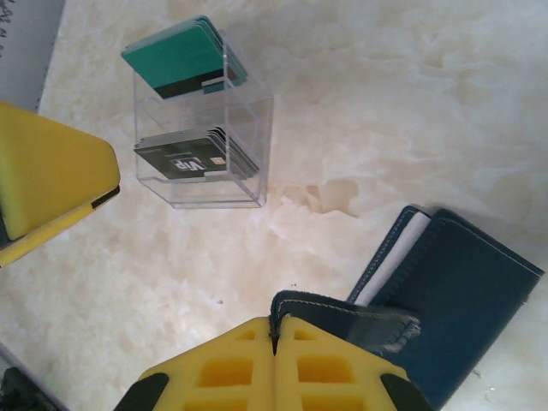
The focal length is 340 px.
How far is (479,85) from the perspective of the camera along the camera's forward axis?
20.2 cm

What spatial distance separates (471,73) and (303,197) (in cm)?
13.3

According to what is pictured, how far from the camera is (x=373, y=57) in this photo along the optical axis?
24.0 centimetres

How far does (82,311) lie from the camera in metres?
0.38

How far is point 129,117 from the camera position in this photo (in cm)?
38.8

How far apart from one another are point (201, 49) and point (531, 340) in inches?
10.54

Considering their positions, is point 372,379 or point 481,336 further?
point 481,336

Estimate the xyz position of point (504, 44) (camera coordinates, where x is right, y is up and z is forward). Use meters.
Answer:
(0.137, 0.097, 0.198)

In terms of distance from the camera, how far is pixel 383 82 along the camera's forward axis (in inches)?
9.21

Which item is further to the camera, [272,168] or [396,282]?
[272,168]

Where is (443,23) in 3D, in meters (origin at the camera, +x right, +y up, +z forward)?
(0.111, 0.121, 0.218)

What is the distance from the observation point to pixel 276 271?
0.841ft

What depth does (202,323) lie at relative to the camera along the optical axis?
0.29m

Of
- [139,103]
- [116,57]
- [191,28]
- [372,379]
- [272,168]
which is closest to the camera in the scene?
[372,379]

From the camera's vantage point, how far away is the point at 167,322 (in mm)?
308

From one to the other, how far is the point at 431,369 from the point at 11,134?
0.21m

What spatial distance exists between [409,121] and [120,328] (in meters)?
0.33

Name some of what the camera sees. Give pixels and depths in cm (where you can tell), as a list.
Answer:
- clear box [248,184]
- card holder [453,291]: 18.2 cm
